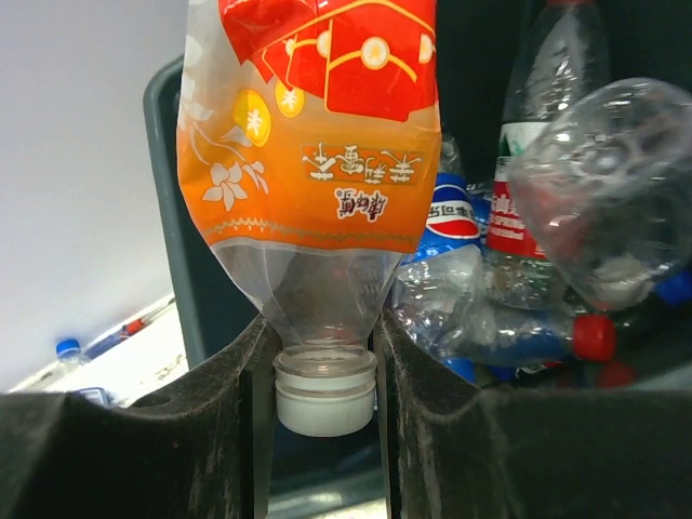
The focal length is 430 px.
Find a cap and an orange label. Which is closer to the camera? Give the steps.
Cap: pixel (595, 330), depth ~ 28.7 cm
Orange label: pixel (308, 123), depth ~ 9.1 cm
Compare the depths: 9.1 < 28.7
Closer to the camera: orange label
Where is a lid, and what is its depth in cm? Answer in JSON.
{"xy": [70, 345], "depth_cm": 62.4}
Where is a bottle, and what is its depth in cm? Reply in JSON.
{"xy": [560, 65], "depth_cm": 27.4}
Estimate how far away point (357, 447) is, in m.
0.179
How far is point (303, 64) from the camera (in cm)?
8.8
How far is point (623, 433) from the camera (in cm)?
3.2
